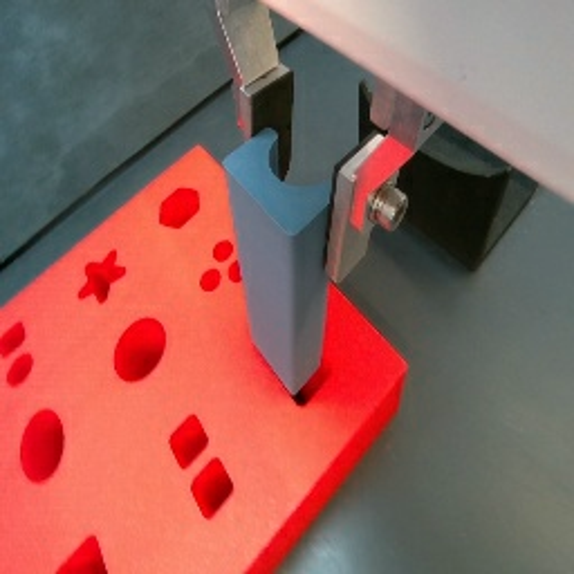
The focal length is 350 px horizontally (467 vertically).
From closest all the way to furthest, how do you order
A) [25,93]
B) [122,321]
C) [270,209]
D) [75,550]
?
[270,209], [75,550], [122,321], [25,93]

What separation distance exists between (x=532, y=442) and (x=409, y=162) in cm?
16.3

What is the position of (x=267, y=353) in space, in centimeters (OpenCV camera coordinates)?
(-0.7, 2.6, 18.9)

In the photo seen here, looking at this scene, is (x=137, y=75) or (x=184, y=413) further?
(x=137, y=75)

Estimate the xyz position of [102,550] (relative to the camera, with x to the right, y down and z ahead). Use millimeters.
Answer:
(-91, 99, 177)

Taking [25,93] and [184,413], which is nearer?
[184,413]

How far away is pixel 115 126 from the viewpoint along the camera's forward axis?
1.283 feet

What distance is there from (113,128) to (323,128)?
0.23 metres

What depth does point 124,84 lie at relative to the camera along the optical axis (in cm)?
39.2

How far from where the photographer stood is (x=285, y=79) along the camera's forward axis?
134 mm

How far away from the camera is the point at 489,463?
0.686ft

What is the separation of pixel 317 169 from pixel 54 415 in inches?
10.47

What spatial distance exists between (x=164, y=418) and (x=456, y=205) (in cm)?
22.4

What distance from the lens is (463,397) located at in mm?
228

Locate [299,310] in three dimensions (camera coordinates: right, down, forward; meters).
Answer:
(0.008, 0.006, 0.140)

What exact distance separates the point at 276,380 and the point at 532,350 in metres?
0.17

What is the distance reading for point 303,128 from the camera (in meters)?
0.38

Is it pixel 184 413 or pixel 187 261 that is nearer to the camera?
pixel 184 413

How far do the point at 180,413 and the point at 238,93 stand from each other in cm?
13.7

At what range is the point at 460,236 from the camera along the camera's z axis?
0.26m

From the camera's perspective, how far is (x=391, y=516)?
20.6 centimetres

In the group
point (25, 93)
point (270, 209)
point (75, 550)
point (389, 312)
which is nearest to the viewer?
point (270, 209)

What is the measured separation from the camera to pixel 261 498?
0.575 ft
